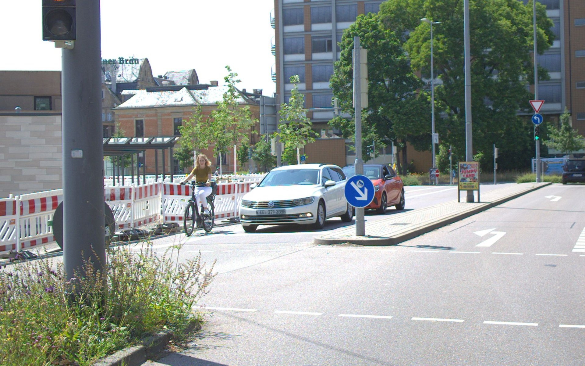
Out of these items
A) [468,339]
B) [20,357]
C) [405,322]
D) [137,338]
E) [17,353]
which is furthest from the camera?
[405,322]

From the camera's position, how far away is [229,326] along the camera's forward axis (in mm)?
9623

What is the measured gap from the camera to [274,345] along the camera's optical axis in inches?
348

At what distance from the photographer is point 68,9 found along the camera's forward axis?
27.2 ft

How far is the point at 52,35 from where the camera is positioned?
8.27 meters

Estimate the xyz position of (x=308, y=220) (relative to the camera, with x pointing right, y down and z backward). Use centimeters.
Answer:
(39, 89, -2263)

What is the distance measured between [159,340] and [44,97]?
188 ft

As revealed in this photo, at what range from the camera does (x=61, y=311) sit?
7687 millimetres

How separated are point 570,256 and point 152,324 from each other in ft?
32.7

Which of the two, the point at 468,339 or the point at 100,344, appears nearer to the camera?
the point at 100,344

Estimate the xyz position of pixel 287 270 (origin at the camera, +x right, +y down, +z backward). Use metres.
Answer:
(-0.04, 1.28, -14.81)

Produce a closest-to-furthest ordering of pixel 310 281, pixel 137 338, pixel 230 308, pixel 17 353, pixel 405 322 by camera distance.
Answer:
1. pixel 17 353
2. pixel 137 338
3. pixel 405 322
4. pixel 230 308
5. pixel 310 281

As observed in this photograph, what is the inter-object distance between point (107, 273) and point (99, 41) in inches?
73.9

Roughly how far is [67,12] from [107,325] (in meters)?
2.47

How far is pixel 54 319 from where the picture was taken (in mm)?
7321

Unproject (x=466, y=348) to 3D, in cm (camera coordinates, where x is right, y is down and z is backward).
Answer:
(145, 139, -862)

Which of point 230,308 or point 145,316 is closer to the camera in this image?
point 145,316

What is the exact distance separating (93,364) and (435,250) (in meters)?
11.0

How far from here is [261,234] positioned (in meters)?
22.7

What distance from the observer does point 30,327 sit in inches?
272

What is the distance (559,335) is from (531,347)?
692 millimetres

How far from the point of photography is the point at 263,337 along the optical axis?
9.07 m

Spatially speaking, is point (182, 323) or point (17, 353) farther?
point (182, 323)
